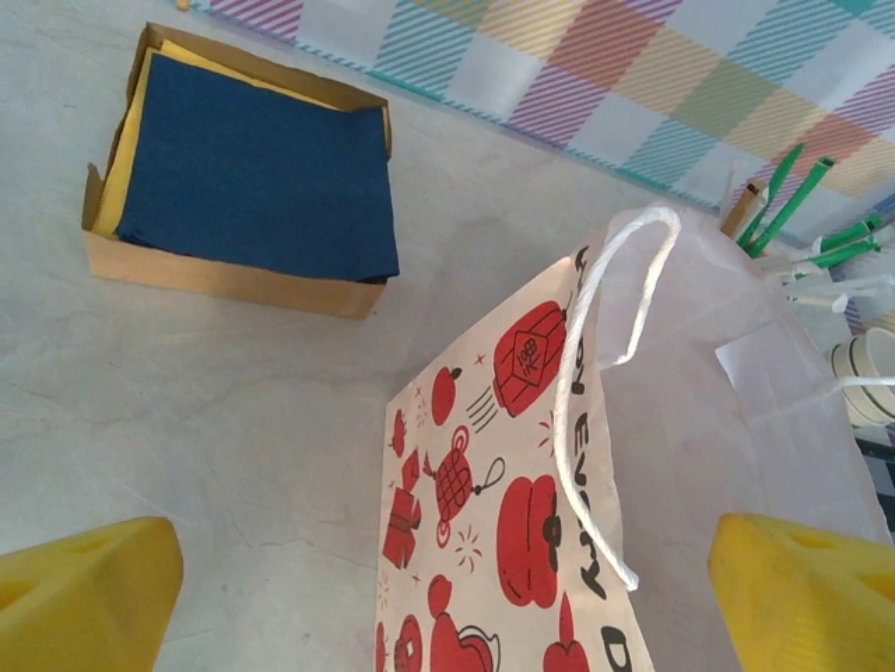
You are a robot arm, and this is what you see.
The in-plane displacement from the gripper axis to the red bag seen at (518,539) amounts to 3.5 cm right and 12.0 cm down.
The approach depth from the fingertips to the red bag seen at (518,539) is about 11.6 cm.
